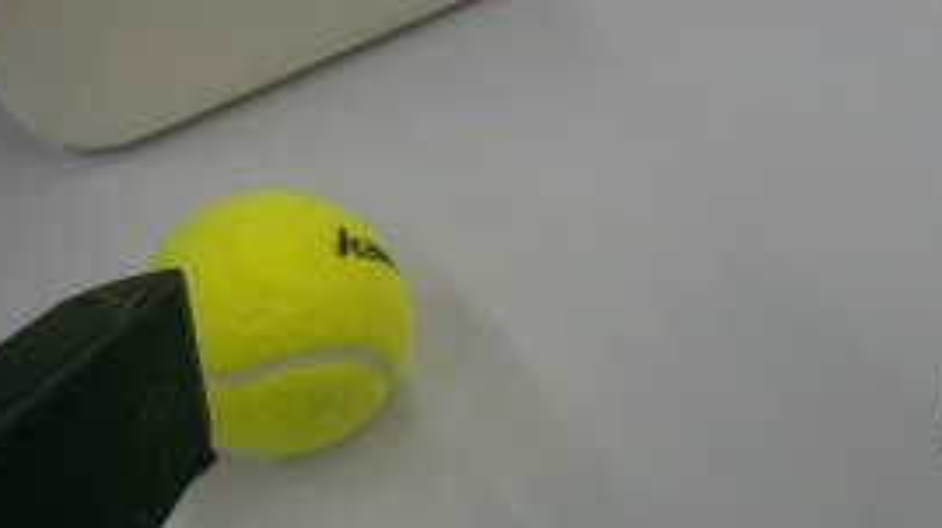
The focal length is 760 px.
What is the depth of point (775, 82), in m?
0.314
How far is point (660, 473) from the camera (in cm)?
20.5
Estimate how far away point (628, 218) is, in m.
0.265
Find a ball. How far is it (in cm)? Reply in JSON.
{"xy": [292, 316], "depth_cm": 16.5}
